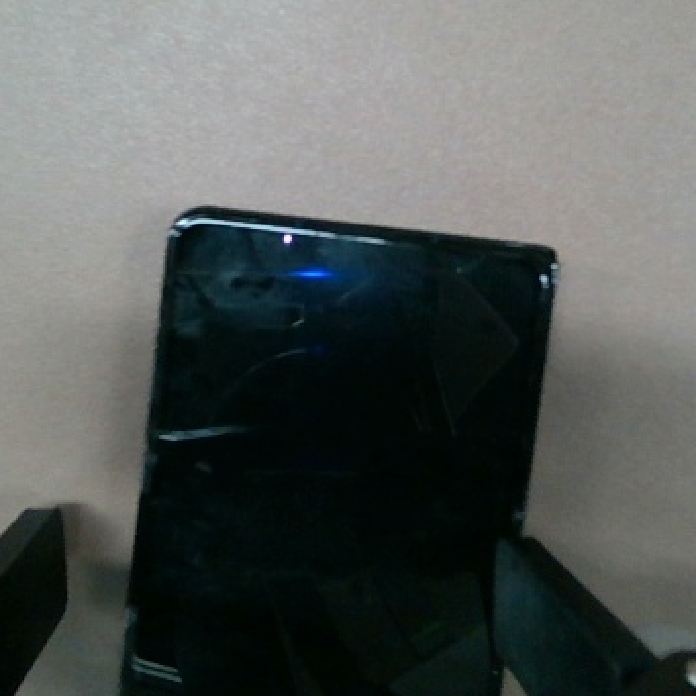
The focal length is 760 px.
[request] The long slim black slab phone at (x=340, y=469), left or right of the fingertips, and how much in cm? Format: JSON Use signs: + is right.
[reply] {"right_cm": 1.0}
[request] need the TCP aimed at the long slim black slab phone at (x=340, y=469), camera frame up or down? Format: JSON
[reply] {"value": "up"}
